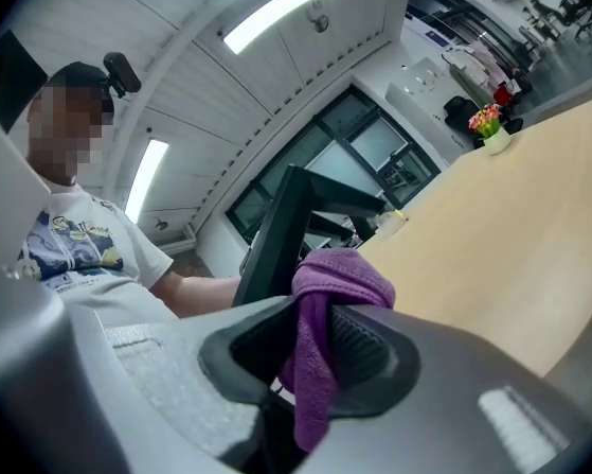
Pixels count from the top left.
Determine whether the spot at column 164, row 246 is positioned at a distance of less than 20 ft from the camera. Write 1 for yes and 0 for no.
1
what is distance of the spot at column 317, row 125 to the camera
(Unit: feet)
Roughly 7.9 ft.
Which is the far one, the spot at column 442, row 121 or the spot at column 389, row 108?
It's the spot at column 389, row 108.
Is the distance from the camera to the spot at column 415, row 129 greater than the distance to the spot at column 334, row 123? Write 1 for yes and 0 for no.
0
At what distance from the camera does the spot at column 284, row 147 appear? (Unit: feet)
Depth: 8.6 ft.
